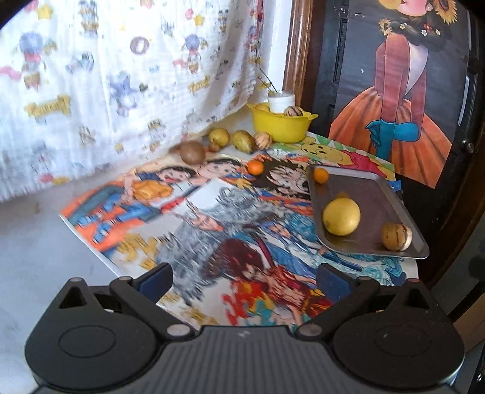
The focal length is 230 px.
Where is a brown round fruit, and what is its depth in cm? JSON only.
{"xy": [192, 151], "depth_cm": 45.1}
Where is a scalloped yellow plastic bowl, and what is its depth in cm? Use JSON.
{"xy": [283, 126], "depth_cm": 59.7}
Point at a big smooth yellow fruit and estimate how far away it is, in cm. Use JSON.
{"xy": [342, 216], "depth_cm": 29.5}
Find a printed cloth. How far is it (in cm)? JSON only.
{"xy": [121, 76], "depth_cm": 26.1}
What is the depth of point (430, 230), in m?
0.877
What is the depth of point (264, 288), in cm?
22.3
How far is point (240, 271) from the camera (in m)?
0.233
